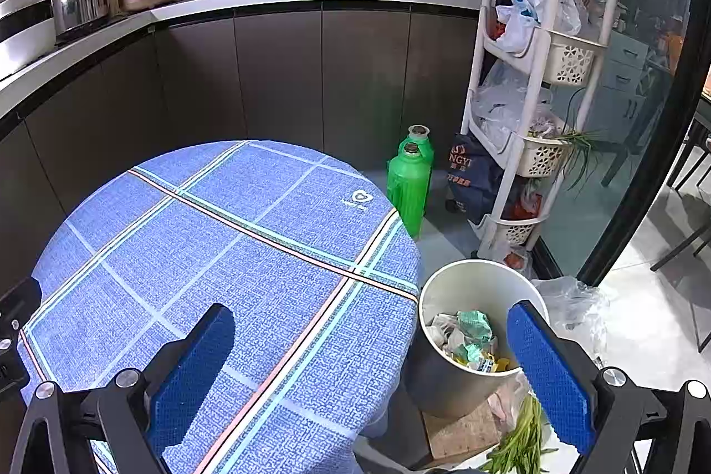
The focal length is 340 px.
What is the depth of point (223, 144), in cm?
57.9
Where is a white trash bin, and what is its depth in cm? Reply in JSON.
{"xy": [441, 386], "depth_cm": 44.0}
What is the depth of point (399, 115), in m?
1.30
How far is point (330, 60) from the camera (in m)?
1.12
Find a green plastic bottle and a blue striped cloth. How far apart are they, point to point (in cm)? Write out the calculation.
Green plastic bottle: pixel (408, 171), depth ≈ 102.4 cm
Blue striped cloth: pixel (272, 230), depth ≈ 42.2 cm
Gap across the image ≈ 28.1 cm
Depth gap = 102.4 - 42.2 = 60.2 cm
Total distance = √(gap across the image² + depth gap²) = √(28.1² + 60.2²) = 66.4 cm
